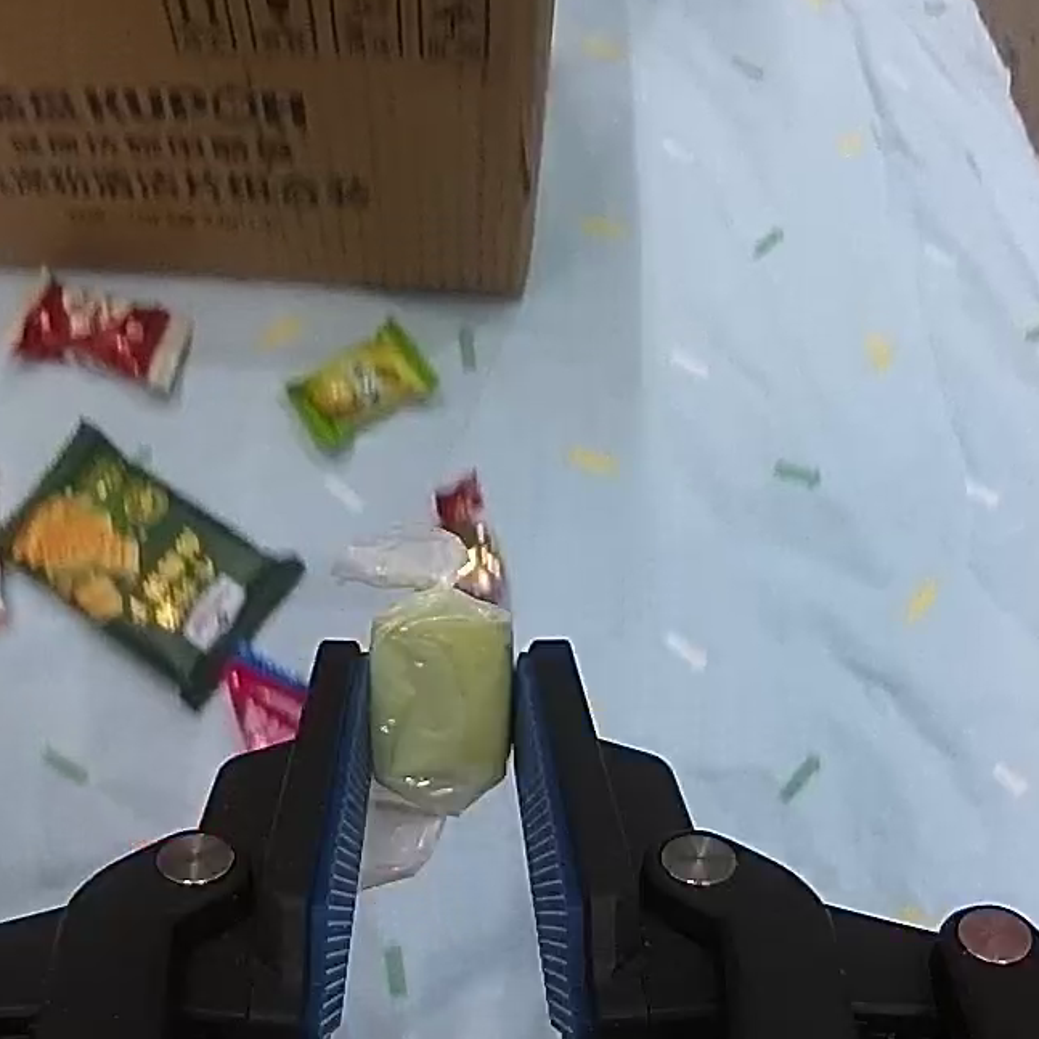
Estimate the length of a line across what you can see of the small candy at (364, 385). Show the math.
Actual span ≈ 4.3 cm
Endpoints: (304, 424), (418, 351)
Span in pixels = √((418 - 304)² + (424 - 351)²) = 135 px
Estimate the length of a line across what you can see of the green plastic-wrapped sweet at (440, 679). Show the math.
Actual span ≈ 2.8 cm
Endpoints: (435, 811), (444, 588)
Span in pixels = √((444 - 435)² + (811 - 588)²) = 223 px
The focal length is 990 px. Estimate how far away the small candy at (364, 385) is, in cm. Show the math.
Distance = focal length · actual span / span in pixels = 990 · 4.3 / 135 = 31.5 cm
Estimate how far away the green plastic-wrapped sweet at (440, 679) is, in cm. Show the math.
Distance = focal length · actual span / span in pixels = 990 · 2.8 / 223 = 12.4 cm
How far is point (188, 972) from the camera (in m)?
0.06
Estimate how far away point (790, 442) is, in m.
0.30
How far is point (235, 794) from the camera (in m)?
0.09
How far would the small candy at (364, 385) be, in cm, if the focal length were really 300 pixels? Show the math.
Distance = focal length · actual span / span in pixels = 300 · 4.3 / 135 = 9.6 cm
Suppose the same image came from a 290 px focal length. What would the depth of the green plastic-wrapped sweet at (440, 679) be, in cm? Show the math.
Distance = focal length · actual span / span in pixels = 290 · 2.8 / 223 = 3.6 cm
